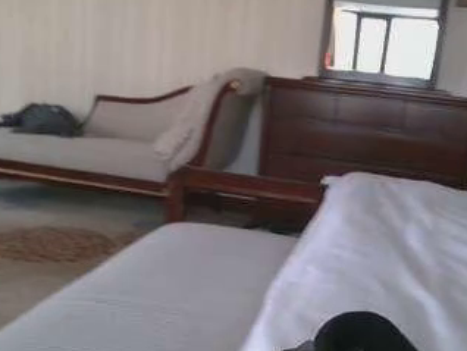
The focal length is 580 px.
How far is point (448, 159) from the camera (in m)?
3.015
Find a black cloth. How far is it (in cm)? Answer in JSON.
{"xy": [37, 118], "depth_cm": 347.9}
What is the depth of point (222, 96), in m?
2.880
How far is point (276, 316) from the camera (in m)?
0.692
